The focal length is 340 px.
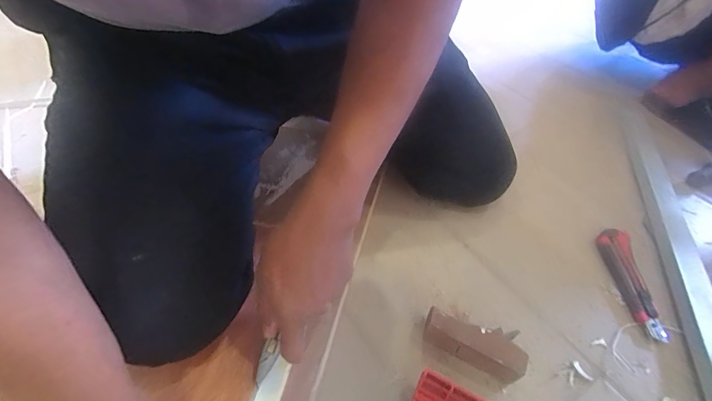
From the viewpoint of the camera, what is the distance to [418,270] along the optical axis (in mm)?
469

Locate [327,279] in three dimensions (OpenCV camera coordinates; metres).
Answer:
(-0.024, 0.068, 0.292)

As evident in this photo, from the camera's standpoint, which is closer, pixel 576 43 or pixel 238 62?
pixel 238 62

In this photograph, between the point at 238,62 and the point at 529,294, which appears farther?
the point at 529,294

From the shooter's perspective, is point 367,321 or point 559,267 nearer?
point 367,321

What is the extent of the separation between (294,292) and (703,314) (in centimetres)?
48.1

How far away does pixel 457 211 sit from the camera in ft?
1.760

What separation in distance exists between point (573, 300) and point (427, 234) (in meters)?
0.204

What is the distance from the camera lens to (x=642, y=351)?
1.309ft

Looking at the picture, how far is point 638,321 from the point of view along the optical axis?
0.415 meters

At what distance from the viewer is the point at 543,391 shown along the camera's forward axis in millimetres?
371

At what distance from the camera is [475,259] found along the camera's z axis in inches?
18.88

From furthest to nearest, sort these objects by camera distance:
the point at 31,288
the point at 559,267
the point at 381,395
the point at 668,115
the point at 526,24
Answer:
the point at 526,24 > the point at 668,115 > the point at 559,267 > the point at 381,395 > the point at 31,288

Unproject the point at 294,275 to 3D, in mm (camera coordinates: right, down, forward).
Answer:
(-51, 63, 281)

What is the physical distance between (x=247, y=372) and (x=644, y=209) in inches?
23.92

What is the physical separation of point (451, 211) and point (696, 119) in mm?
552

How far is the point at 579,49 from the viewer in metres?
1.055

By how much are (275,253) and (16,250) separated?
0.154 meters

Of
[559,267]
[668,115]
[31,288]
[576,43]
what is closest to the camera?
[31,288]

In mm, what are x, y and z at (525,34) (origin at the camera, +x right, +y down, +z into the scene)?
(660, -646, 1319)

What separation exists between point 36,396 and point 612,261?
616 millimetres

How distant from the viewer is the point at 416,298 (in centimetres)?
44.0

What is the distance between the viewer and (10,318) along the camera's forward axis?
0.608 ft
